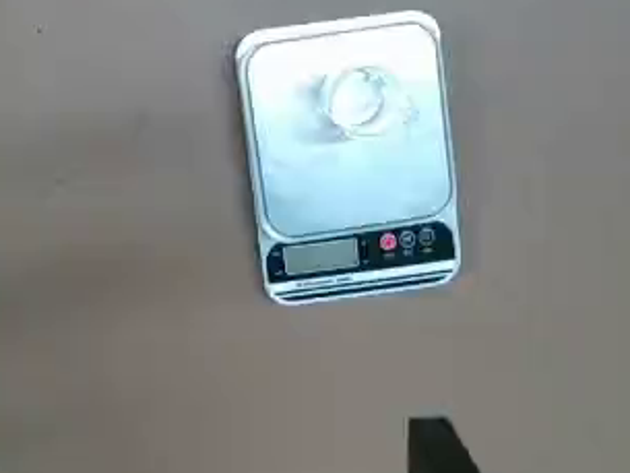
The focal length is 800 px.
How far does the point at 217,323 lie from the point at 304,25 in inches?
9.20

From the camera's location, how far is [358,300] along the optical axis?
2.068ft

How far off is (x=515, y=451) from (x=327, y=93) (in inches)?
12.96

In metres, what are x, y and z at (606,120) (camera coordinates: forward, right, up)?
(0.625, 0.218, 0.089)

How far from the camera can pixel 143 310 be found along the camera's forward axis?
60.9 centimetres

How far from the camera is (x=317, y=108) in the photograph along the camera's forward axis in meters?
0.560

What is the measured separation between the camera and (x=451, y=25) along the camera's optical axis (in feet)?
1.939

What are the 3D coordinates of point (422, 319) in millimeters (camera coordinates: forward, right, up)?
(642, 81, -62)

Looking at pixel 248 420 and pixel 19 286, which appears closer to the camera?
pixel 19 286

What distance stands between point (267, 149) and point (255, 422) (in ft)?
0.723

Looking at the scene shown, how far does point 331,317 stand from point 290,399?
7.3cm

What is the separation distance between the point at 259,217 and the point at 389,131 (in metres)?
0.112

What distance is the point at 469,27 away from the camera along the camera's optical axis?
59.4 centimetres

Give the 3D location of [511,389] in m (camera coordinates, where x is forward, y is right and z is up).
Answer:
(0.665, 0.151, -0.118)

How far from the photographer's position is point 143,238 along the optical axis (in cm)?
59.6

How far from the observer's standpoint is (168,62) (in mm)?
568

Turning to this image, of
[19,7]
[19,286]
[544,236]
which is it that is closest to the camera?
[19,7]

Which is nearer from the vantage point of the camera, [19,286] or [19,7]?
[19,7]

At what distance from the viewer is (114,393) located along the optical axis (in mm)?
620

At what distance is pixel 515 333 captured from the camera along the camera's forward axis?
0.655 meters

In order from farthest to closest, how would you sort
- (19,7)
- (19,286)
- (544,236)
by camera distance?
(544,236)
(19,286)
(19,7)

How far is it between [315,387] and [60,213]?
0.778ft

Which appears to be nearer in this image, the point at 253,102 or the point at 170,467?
the point at 253,102
